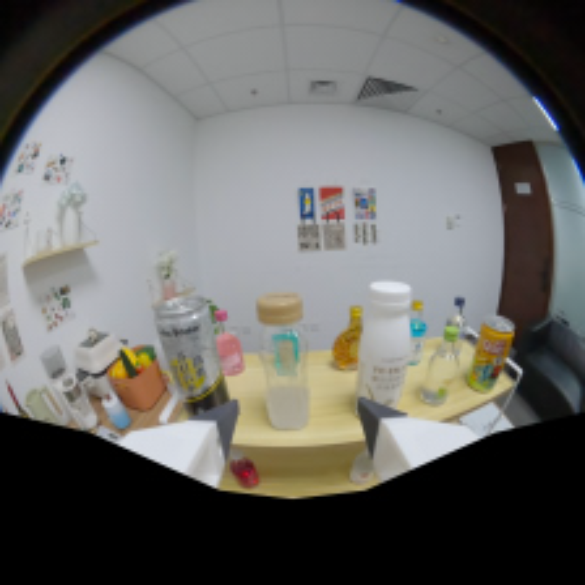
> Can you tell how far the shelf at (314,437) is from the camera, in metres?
0.202
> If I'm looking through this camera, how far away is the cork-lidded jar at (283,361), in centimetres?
18.8
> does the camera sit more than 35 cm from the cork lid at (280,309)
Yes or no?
no
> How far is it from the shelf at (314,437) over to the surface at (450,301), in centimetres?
252.7
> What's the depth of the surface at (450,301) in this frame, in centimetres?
206.5
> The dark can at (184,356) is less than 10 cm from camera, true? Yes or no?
no
